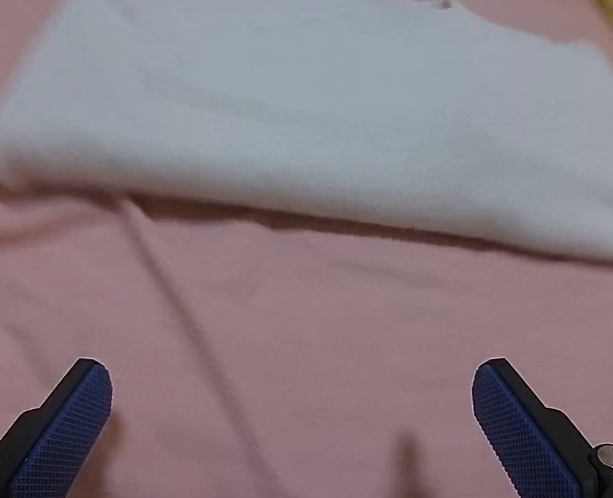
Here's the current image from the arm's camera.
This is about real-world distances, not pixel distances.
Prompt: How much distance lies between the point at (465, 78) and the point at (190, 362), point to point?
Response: About 10.0in.

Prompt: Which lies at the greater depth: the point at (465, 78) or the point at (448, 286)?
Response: The point at (465, 78).

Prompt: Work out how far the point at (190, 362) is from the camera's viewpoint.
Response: About 6.0in.

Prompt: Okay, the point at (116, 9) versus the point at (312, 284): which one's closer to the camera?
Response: The point at (312, 284).

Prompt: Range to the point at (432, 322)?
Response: About 7.3in.

